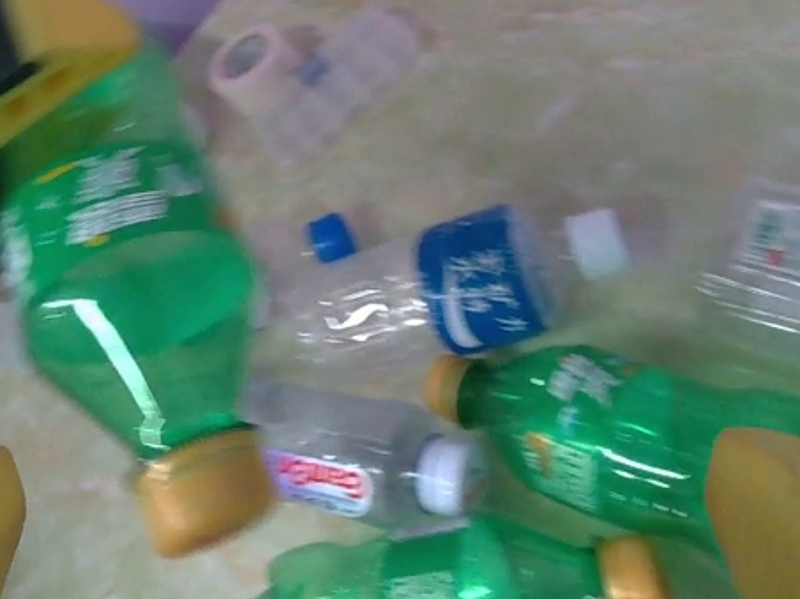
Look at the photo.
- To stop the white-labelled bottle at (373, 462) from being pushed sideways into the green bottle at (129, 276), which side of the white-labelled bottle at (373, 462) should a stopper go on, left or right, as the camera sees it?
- left
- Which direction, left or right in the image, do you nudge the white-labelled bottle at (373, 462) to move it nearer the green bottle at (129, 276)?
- left
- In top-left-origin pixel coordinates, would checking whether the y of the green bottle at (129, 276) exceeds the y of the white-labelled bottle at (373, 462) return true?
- no
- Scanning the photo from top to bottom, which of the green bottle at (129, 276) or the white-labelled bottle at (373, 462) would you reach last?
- the white-labelled bottle
